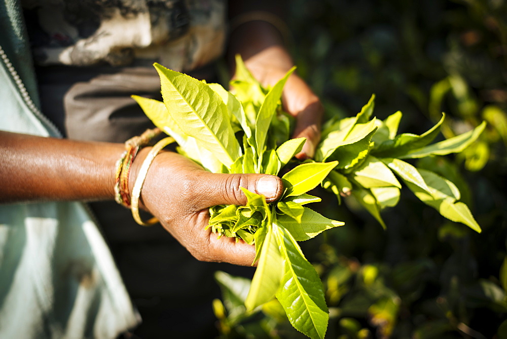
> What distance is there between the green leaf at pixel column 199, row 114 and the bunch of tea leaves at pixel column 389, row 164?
19.0 cm
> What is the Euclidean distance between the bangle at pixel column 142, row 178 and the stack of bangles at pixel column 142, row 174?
0.4 cm
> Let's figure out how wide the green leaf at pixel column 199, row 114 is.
4.3 cm
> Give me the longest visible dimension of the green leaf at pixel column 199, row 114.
10.5 cm
